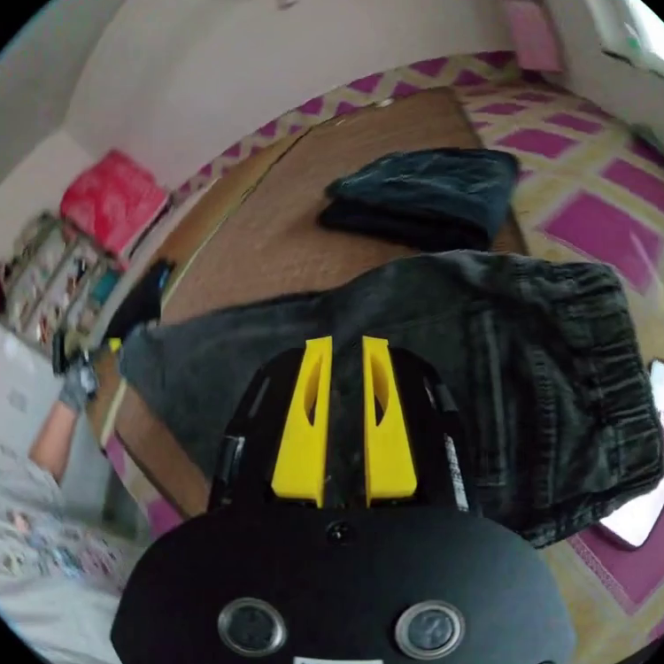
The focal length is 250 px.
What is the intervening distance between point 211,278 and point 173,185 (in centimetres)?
282.3

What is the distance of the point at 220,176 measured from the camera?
2125mm

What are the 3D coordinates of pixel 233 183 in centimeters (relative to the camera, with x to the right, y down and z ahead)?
(-67.5, -99.4, 146.5)

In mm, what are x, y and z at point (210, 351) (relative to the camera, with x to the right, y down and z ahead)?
(-256, 39, 494)

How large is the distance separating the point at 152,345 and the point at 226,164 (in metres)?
2.25

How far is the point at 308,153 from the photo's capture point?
3.529 ft

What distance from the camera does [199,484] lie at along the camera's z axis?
0.36 metres

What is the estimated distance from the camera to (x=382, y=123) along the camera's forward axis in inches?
36.29

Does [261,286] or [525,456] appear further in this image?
[261,286]

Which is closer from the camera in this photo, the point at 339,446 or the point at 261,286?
the point at 339,446

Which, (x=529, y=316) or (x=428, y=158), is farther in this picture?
(x=428, y=158)

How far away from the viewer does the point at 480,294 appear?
24.1cm

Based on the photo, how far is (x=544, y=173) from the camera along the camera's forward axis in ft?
1.15

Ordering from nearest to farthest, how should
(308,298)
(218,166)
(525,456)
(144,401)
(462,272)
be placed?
(525,456) → (462,272) → (308,298) → (144,401) → (218,166)

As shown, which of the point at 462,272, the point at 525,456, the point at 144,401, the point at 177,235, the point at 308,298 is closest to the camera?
the point at 525,456

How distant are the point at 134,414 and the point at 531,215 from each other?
1063 mm

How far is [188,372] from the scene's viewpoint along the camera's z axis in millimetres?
508

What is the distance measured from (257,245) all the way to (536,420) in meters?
0.73

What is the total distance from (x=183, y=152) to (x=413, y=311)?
3054mm

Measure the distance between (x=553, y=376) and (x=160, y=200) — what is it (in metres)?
3.60

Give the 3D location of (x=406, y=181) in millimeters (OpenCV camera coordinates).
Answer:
(131, -275, 398)

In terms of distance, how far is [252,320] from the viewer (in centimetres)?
47.1

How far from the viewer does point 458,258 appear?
26.5cm
